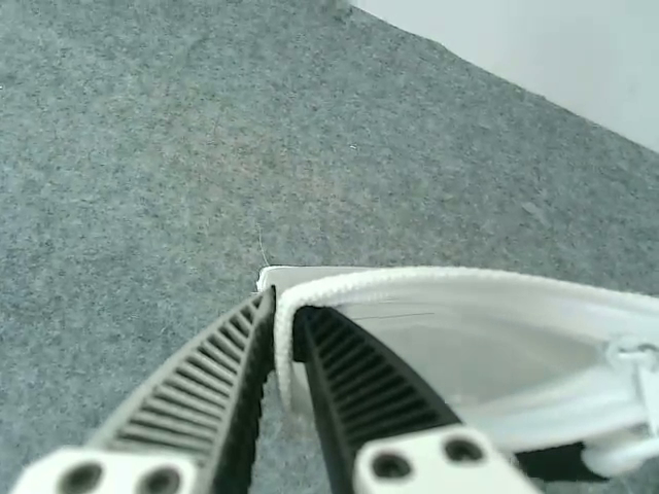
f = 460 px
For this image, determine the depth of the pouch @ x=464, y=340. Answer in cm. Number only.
15.4

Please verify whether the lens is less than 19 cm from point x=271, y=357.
Yes

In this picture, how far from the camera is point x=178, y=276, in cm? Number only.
33.0

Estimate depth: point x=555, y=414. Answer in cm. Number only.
13.7

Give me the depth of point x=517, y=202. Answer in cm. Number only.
39.8

